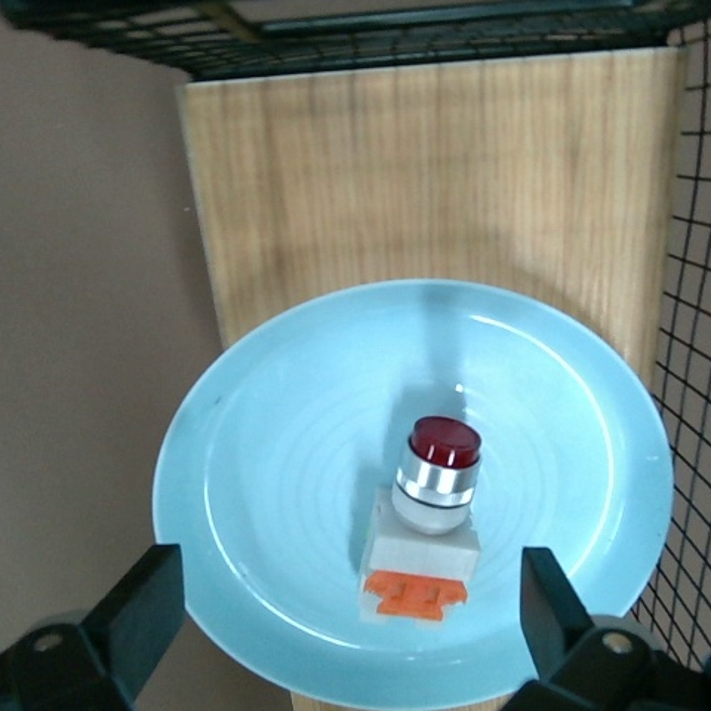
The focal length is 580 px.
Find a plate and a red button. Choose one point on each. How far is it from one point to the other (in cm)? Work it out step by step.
Plate: pixel (283, 443), depth: about 21.2 cm
Red button: pixel (440, 440), depth: about 19.0 cm
Difference in the image plane: about 5.6 cm
Depth difference = 21.2 - 19.0 = 2.2 cm
Total distance = sqrt(difference in the image plane^2 + depth difference^2) = sqrt(5.6^2 + 2.2^2) = 6.0 cm
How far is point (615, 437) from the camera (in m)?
0.209
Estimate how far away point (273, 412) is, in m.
0.206
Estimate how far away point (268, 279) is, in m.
0.193
